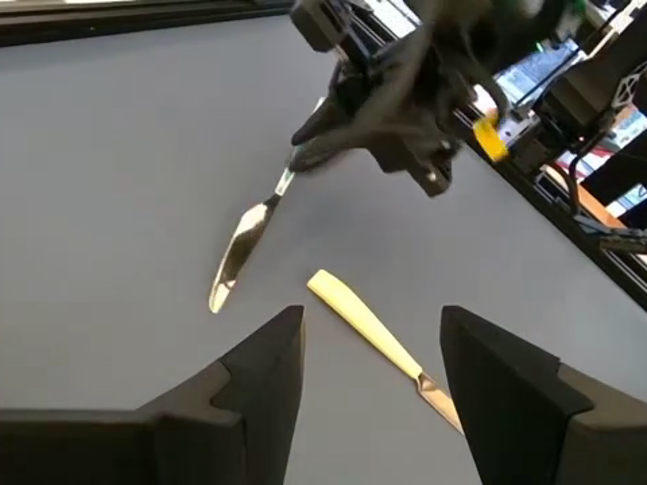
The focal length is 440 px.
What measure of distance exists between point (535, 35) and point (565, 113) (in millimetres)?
290

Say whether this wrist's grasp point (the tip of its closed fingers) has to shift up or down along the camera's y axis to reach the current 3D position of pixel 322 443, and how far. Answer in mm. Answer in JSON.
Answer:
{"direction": "down", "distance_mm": 106}

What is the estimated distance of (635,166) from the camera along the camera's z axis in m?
0.83

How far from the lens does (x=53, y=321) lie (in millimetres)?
244

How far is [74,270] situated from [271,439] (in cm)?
24.0

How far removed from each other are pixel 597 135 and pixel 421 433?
16.31 inches

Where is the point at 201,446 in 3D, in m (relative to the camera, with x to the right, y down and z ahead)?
(-0.012, 0.021, 0.044)

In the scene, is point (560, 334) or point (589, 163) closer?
point (560, 334)

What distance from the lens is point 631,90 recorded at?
1.545ft

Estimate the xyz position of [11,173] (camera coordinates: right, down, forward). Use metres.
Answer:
(-0.201, -0.045, 0.282)

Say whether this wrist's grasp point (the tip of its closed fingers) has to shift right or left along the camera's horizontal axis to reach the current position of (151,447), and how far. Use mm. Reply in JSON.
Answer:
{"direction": "left", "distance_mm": 26}

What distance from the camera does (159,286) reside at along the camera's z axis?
0.929ft

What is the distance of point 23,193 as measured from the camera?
0.28m

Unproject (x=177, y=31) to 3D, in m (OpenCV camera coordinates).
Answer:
(-0.149, -0.215, 0.447)

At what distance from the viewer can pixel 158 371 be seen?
0.831 feet

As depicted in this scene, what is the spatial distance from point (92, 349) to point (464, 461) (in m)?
0.26

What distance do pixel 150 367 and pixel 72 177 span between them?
145 millimetres

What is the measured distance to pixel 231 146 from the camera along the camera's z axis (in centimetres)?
38.6

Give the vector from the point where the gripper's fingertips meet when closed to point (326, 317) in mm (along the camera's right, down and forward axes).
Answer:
(-10, 36, 218)

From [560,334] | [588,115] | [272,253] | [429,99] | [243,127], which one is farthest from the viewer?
[588,115]

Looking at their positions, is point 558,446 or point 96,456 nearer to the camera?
point 96,456

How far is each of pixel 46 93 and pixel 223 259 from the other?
18.5 cm

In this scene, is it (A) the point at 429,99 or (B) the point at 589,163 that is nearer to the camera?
(A) the point at 429,99

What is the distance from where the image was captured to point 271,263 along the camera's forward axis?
0.33 m

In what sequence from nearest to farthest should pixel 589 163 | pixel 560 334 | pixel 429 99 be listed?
pixel 429 99 → pixel 560 334 → pixel 589 163

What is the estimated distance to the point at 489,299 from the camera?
0.42 m

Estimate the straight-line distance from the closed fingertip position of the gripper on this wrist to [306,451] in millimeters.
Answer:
190
